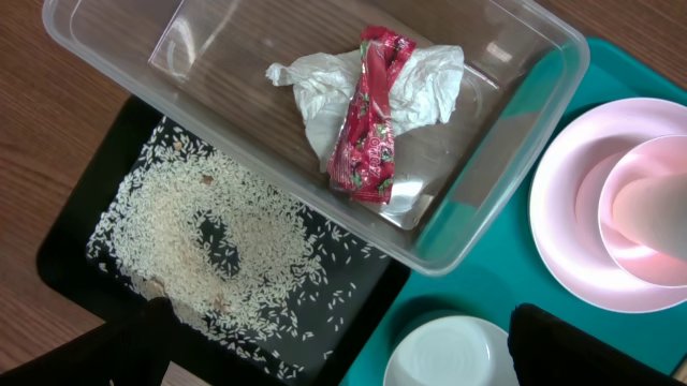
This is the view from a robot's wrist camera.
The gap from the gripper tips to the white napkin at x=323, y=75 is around 206 millimetres.
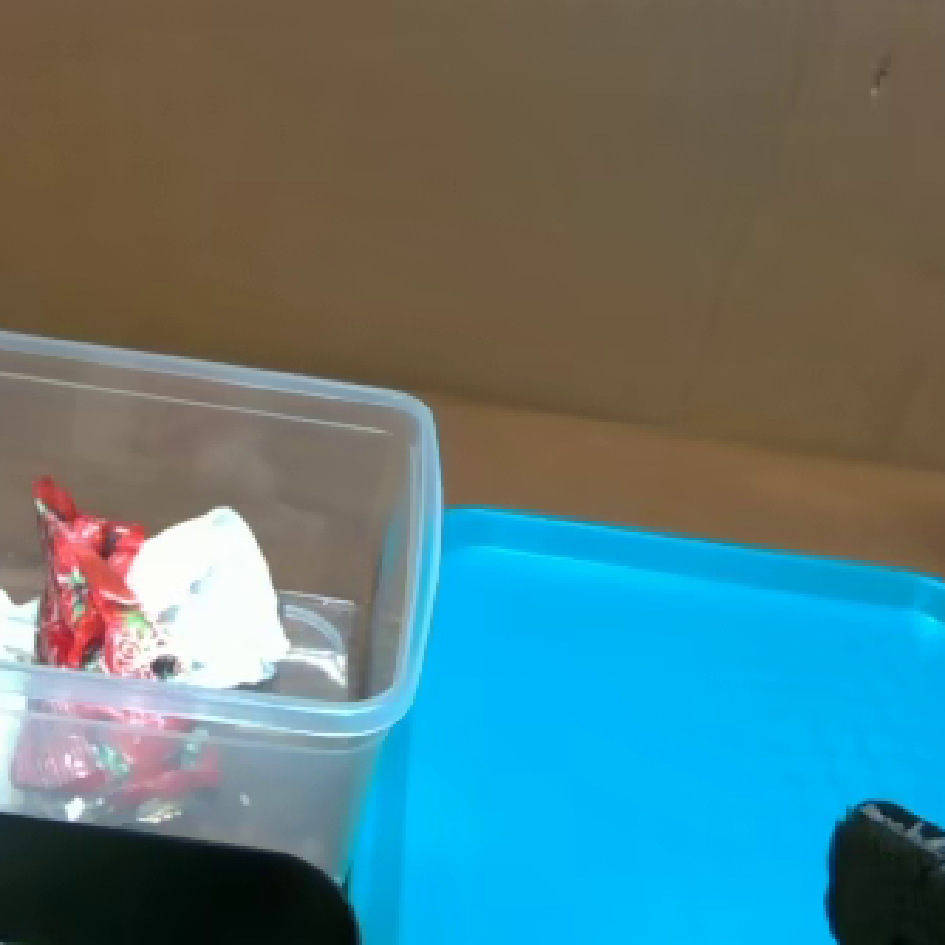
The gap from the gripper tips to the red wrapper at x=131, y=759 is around 140 millimetres.
